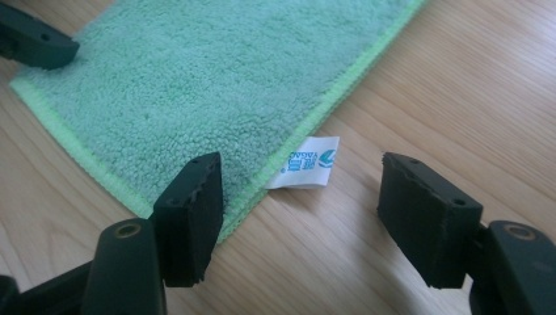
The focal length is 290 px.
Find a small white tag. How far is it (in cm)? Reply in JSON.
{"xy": [303, 173], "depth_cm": 10.8}
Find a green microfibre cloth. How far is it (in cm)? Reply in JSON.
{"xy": [199, 76], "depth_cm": 12.2}
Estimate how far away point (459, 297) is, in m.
0.094
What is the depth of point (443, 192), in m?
0.066
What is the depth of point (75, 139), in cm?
10.6
